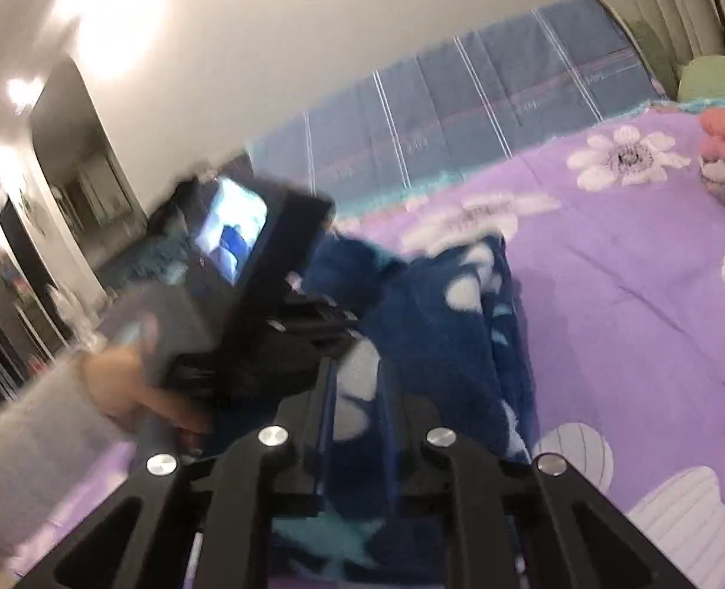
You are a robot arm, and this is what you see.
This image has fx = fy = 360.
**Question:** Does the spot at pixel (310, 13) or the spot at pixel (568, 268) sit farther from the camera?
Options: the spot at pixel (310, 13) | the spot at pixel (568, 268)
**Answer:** the spot at pixel (310, 13)

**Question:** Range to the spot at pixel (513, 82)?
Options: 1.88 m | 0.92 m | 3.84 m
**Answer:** 0.92 m

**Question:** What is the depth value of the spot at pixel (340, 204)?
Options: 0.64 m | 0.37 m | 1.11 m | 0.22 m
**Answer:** 1.11 m

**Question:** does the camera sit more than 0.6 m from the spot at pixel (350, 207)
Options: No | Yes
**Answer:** Yes

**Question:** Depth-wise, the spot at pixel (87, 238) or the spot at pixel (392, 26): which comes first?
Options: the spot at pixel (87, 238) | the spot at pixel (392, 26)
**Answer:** the spot at pixel (392, 26)

